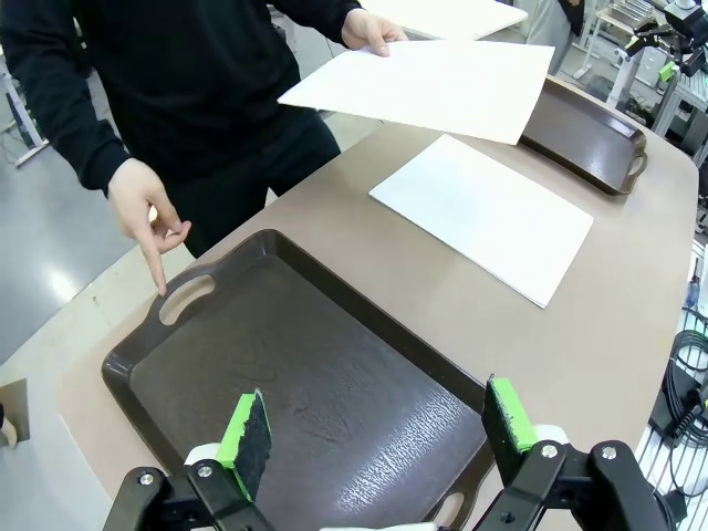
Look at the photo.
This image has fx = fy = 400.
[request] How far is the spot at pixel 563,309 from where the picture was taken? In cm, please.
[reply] approximately 47.8 cm
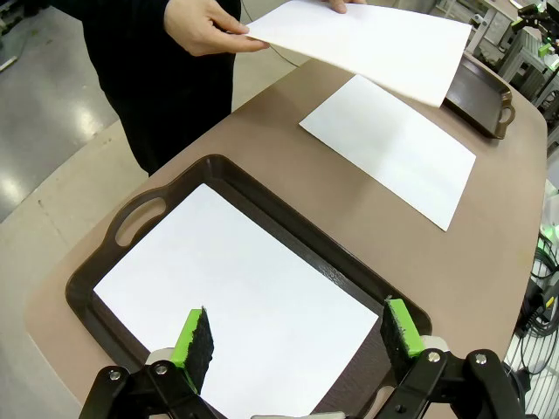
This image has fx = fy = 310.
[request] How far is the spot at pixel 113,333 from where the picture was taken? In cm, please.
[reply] approximately 33.0 cm
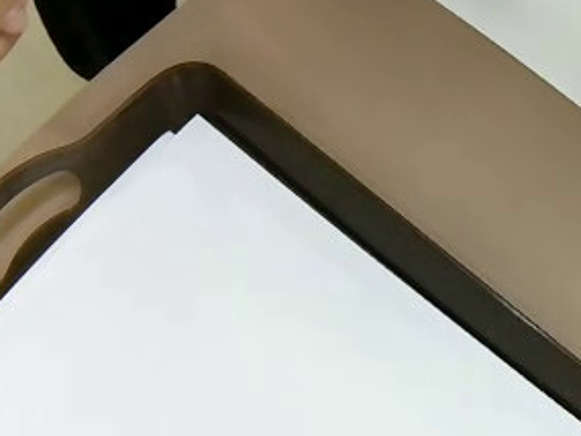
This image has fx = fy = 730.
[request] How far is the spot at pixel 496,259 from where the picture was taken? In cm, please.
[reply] approximately 40.6 cm
